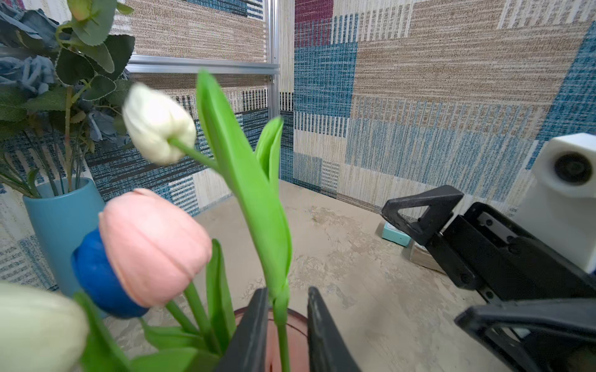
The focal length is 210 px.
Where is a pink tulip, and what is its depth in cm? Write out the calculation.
Position in the image: (158, 244)
Endpoints: (105, 207), (189, 283)
Size in pixels = sqrt((189 - 105)^2 + (283 - 207)^2) = 113 px
Real size ≈ 4.1 cm
Distance = focal length * real size / size in pixels = 210 * 4.1 / 113 = 7.6 cm
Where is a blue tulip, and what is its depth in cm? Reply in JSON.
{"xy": [98, 279], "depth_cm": 8.6}
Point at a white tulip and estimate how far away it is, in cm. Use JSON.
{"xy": [44, 327], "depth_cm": 5.7}
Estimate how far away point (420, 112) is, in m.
0.534
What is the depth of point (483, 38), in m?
0.426
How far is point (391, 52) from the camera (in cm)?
52.8
